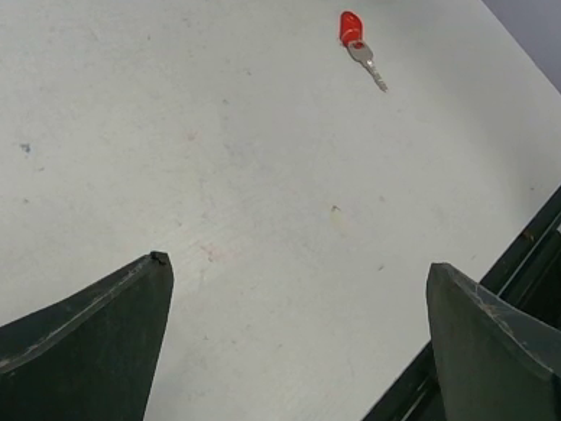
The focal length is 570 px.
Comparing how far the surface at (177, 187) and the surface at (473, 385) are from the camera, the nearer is the surface at (473, 385).
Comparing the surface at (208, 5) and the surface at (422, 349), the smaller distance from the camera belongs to the surface at (422, 349).
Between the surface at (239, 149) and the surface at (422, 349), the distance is 17 cm.
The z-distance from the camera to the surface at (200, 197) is 33 cm.
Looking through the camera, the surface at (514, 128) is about 55 cm away.
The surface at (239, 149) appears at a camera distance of 37 cm.
